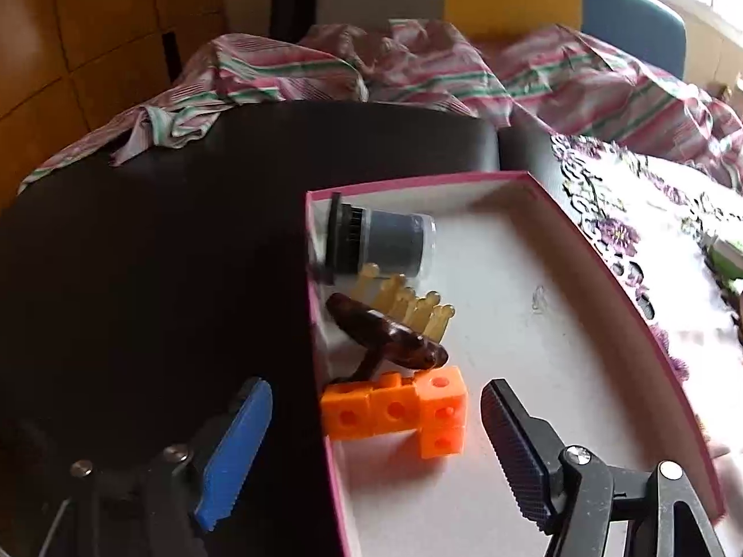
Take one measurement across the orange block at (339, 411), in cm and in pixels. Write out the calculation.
True size ≈ 2.0 cm
Edges: (321, 412), (371, 410)
Apparent size = √((371 - 321)² + (412 - 410)²) = 50 px
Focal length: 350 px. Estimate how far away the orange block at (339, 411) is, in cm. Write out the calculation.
Distance from the camera = focal length × true size / apparent size = 350 × 2.0 / 50 = 14.0 cm
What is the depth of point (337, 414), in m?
0.14
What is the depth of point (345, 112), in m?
0.45
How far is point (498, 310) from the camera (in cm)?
21.5
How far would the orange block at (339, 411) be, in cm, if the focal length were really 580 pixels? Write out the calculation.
Distance from the camera = focal length × true size / apparent size = 580 × 2.0 / 50 = 23.2 cm
